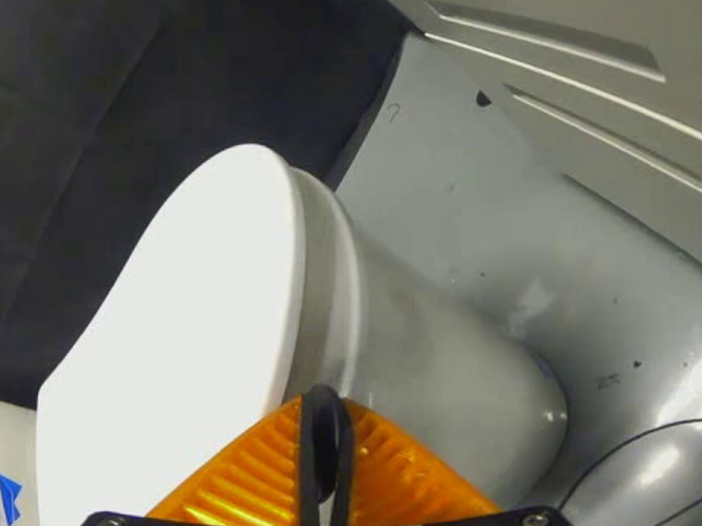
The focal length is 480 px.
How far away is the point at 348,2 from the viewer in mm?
972

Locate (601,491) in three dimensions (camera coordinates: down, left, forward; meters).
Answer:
(0.261, -0.238, 0.366)

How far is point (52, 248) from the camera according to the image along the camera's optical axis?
90.4 cm

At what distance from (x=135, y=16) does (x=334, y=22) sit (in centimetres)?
46.0

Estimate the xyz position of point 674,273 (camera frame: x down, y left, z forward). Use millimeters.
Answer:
(24, -328, 410)

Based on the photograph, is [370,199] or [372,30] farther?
[372,30]

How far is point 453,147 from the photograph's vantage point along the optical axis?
2.346ft

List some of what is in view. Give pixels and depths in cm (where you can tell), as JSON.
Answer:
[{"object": "grey floor", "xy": [554, 255], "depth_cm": 53.5}, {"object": "bowl", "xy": [450, 374]}]

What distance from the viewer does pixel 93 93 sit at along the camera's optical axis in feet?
2.61

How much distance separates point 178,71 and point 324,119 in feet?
1.22

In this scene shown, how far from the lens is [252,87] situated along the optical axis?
0.95 meters

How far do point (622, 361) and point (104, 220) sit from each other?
97.0 cm

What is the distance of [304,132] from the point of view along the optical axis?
106.7cm

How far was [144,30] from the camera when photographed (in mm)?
782

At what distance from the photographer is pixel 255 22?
2.903 feet

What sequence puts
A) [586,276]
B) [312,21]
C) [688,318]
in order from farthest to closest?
[312,21] → [586,276] → [688,318]

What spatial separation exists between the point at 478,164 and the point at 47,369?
113.4 cm

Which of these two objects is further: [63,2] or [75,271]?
[75,271]
